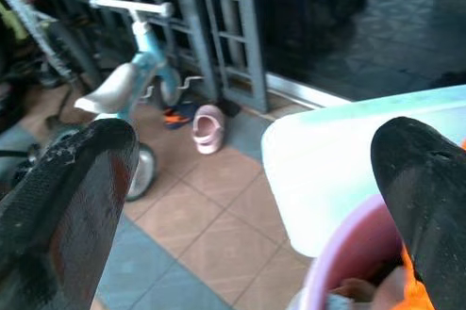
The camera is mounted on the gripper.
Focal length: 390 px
Estimate the pink slipper's real width, not how big it looks in the image. Report lengths in centimetres. Return JSON.
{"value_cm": 10}

camera to the pink slipper distance pls
Report lengths in centimetres. Return JSON.
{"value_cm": 124}

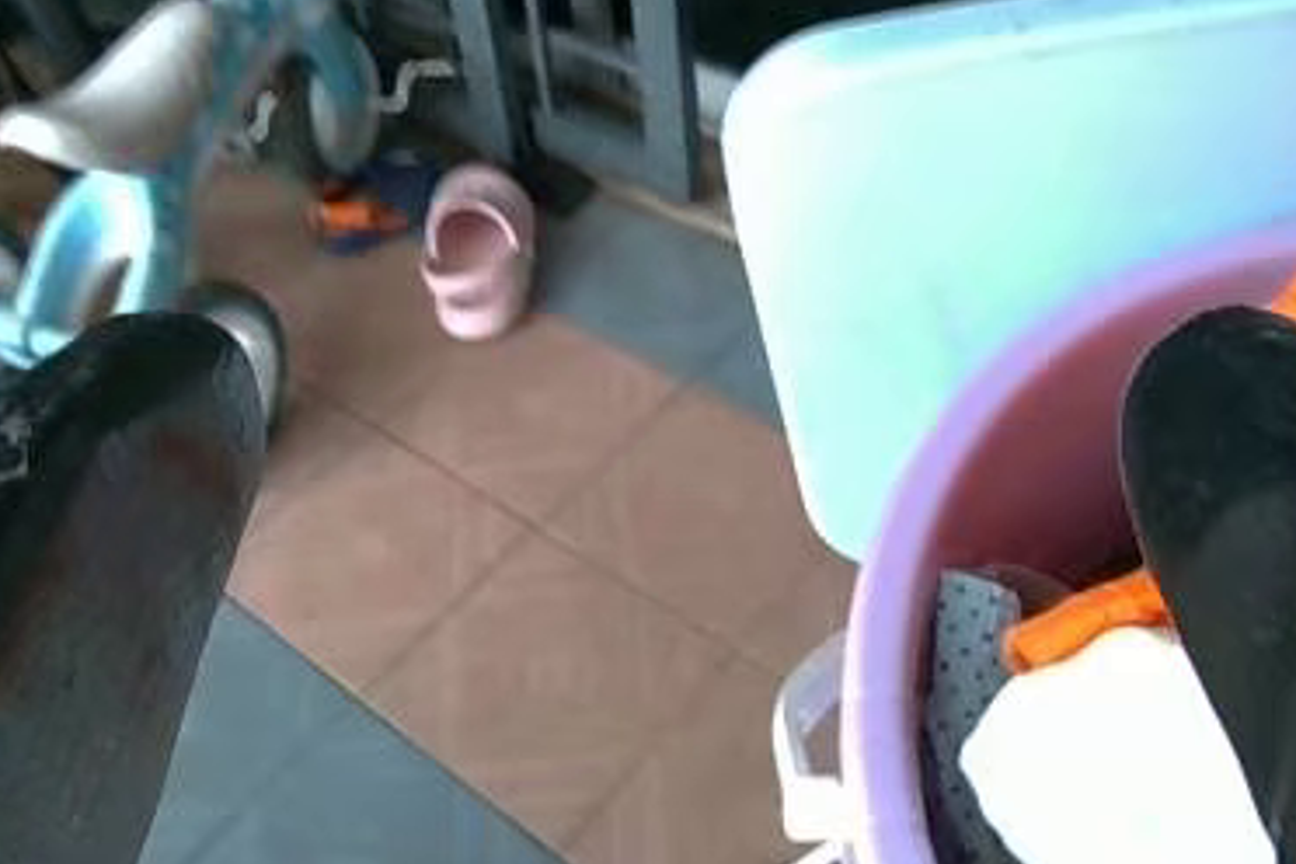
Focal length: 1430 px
camera to the lilac plastic basket distance pls
Report lengths in centimetres. Return JSON.
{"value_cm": 35}

